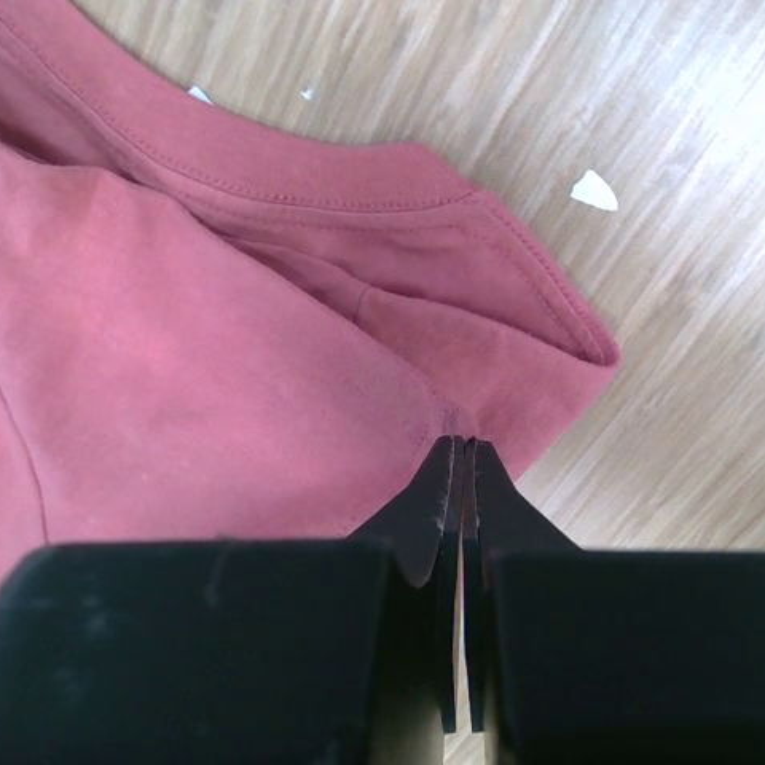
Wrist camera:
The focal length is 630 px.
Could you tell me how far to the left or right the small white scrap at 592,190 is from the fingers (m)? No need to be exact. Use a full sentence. In the left-right direction, the small white scrap at 592,190 is displaced from the claw by 0.04 meters to the right.
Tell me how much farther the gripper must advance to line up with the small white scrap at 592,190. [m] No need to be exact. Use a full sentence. The forward offset of the small white scrap at 592,190 from the gripper's fingertips along the approach axis is 0.08 meters.
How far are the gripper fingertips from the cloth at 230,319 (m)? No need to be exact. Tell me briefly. Distance from the fingertips to the cloth: 0.09 meters.
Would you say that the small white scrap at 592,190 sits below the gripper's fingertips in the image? No.
